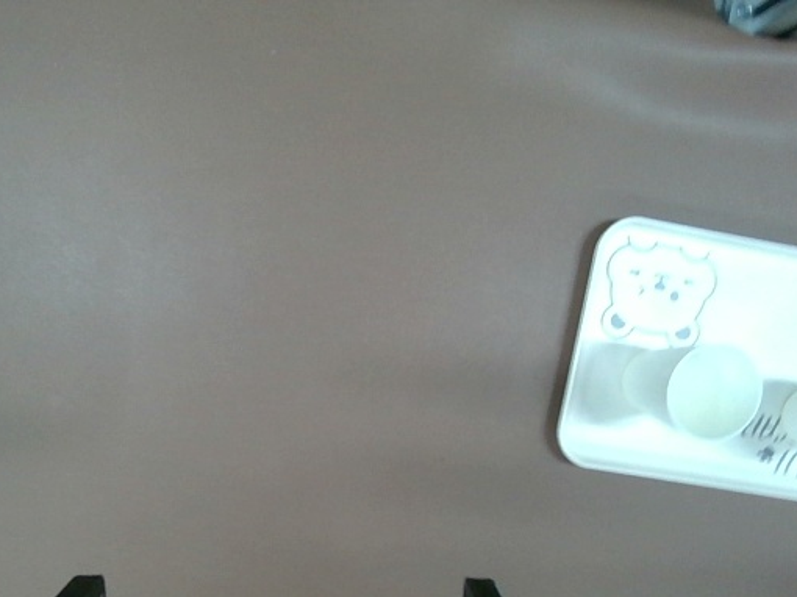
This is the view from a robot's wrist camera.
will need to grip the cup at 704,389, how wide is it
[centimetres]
Approximately 6.7 centimetres
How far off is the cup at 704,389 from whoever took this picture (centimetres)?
Approximately 46.3 centimetres
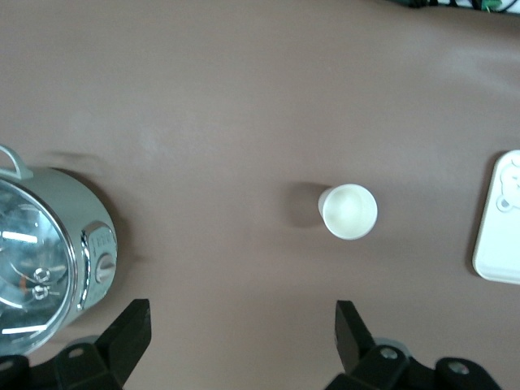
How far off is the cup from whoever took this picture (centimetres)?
Approximately 46.4 centimetres
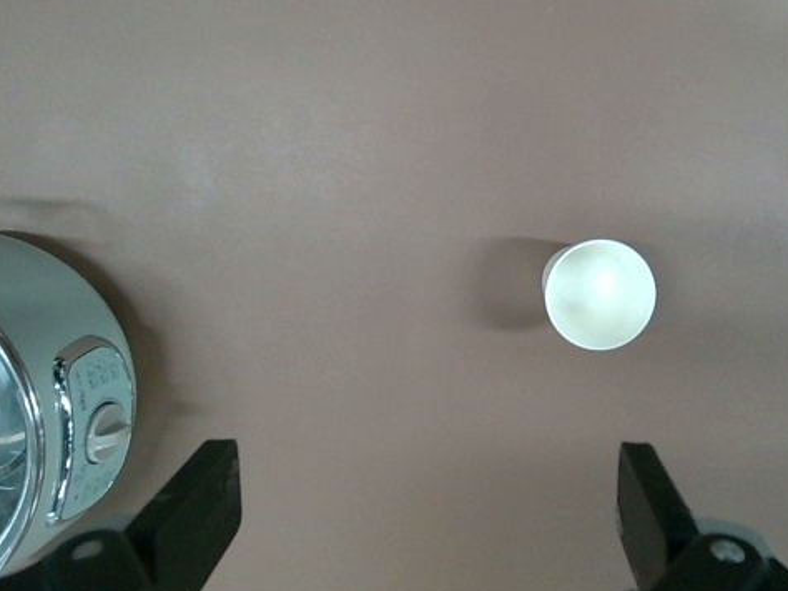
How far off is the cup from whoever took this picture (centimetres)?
Approximately 47.3 centimetres
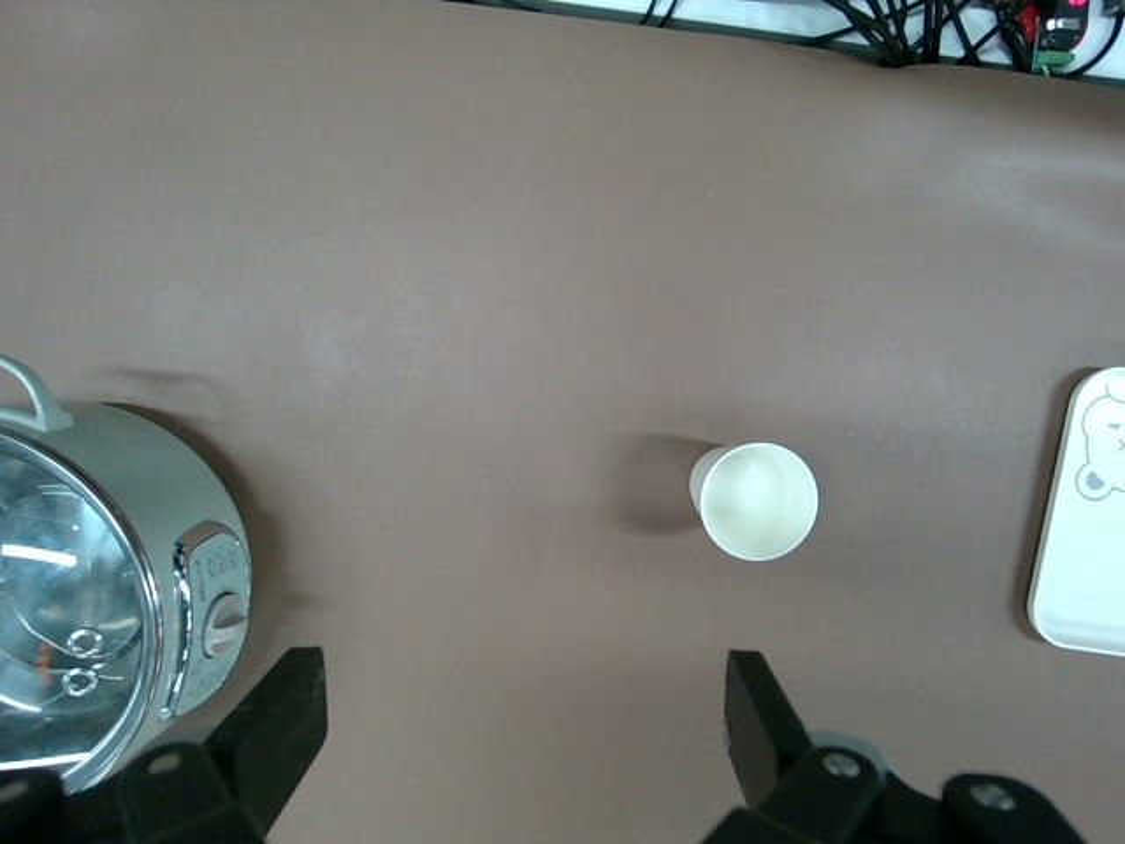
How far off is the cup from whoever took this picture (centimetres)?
Approximately 46.5 centimetres
